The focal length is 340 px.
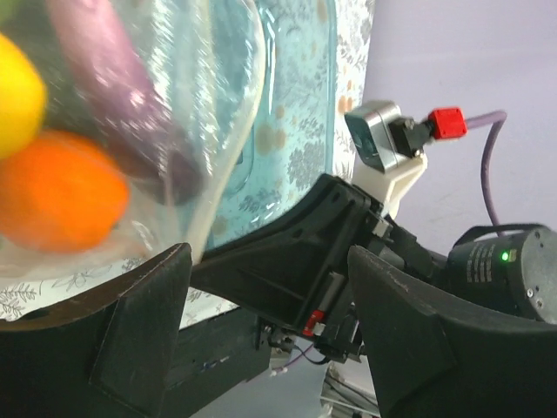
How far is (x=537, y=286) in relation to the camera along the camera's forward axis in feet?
0.581

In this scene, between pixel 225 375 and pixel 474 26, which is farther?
pixel 474 26

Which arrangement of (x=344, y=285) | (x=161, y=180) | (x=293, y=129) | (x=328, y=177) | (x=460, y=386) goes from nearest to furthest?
(x=460, y=386), (x=161, y=180), (x=344, y=285), (x=328, y=177), (x=293, y=129)

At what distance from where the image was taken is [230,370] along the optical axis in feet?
1.593

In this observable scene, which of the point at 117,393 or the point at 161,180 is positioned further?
the point at 161,180

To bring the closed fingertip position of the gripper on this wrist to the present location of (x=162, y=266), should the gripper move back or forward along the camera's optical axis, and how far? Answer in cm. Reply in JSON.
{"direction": "back", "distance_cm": 3.6}

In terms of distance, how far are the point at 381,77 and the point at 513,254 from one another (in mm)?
708

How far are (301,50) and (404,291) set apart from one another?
0.506 metres

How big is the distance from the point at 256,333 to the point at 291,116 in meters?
0.340

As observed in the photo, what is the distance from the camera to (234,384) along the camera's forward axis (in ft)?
1.639

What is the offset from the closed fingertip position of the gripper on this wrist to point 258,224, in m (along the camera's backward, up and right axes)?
(-0.342, 0.001, -0.017)

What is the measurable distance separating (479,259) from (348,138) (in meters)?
0.567

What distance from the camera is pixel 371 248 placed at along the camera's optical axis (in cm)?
21.0

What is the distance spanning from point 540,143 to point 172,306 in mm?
763

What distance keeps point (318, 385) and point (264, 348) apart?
33.8 cm

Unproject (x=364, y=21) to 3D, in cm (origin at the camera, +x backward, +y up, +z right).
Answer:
(-71.6, 40.4, 19.6)

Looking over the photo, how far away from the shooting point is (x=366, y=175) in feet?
0.772

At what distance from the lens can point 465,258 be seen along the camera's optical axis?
213 millimetres

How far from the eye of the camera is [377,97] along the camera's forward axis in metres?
0.799

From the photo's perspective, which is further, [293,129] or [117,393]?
[293,129]

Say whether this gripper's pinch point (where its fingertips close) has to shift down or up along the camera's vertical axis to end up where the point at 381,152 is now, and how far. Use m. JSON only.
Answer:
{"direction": "up", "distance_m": 0.056}

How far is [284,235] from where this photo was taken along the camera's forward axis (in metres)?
0.229

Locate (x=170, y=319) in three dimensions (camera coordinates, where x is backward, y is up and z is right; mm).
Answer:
(-122, -38, -36)

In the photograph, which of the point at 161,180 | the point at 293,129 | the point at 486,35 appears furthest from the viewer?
the point at 486,35

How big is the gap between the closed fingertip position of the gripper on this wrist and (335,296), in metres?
0.094

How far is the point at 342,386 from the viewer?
0.853 m

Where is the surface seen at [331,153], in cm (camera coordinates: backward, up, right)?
(-66.9, 11.4, 11.6)
